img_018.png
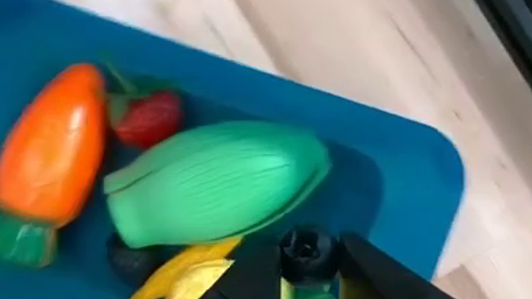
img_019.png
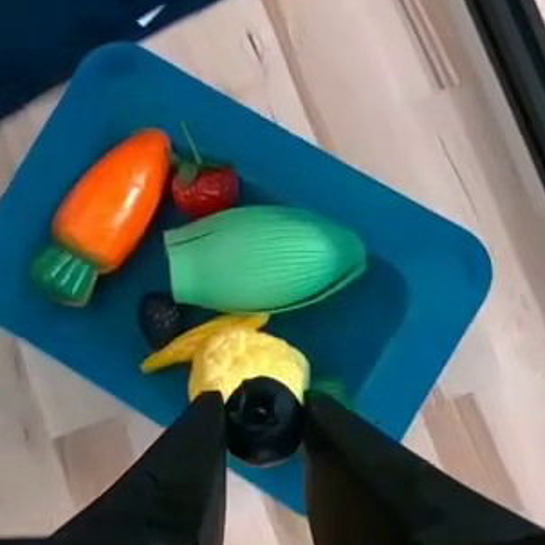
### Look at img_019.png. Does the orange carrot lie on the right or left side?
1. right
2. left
2

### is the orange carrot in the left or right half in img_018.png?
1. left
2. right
1

